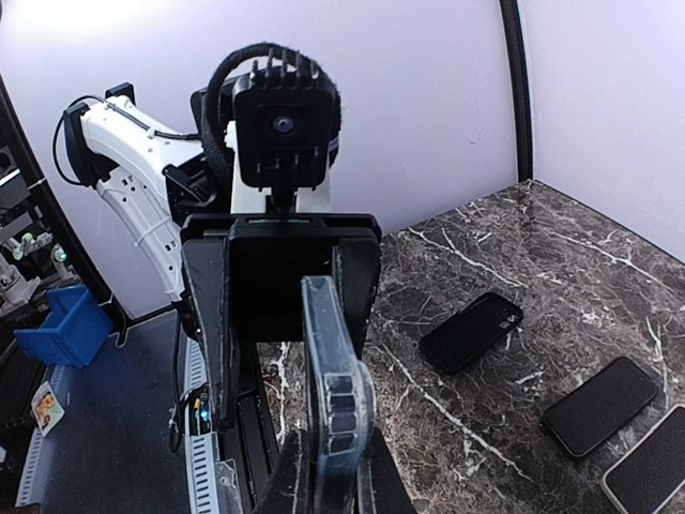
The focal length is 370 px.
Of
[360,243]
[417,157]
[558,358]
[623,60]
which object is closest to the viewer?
[360,243]

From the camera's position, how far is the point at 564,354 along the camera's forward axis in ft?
1.316

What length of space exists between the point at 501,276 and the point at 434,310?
0.131 metres

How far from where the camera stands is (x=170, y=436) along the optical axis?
442 millimetres

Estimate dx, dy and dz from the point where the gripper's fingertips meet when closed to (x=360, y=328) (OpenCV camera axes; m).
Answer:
(0.010, -0.024, 0.048)

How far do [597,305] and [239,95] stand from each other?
0.548m

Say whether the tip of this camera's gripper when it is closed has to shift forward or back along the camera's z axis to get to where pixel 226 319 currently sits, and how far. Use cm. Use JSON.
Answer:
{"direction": "forward", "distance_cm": 4.0}

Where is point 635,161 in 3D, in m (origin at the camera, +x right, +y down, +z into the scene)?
(0.556, -0.178, 0.499)

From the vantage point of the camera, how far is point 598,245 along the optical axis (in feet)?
1.764

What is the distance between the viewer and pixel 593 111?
55.4 cm

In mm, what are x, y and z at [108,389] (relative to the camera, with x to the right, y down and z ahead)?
(-408, 238, 553)

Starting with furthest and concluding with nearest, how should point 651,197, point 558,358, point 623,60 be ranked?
1. point 651,197
2. point 623,60
3. point 558,358

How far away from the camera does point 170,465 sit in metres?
0.408

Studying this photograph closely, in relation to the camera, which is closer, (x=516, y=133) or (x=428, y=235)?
(x=428, y=235)

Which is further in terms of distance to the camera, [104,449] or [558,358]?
[104,449]

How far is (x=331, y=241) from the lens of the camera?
168mm

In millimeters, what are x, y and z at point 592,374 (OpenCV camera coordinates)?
(324, 145, 363)

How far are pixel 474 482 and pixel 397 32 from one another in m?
0.728

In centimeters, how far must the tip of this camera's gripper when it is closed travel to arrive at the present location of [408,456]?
32.6

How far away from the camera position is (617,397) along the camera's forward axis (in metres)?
0.315

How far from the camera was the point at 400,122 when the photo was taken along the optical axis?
699 mm

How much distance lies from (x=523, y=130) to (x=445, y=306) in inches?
20.67

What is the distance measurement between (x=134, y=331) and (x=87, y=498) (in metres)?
0.377

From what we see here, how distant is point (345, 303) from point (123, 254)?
66.1 cm

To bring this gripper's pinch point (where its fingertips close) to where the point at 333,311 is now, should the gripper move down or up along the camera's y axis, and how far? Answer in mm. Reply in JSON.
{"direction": "up", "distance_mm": 38}

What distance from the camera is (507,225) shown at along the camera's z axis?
66.1 centimetres

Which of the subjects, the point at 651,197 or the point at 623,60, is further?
the point at 651,197
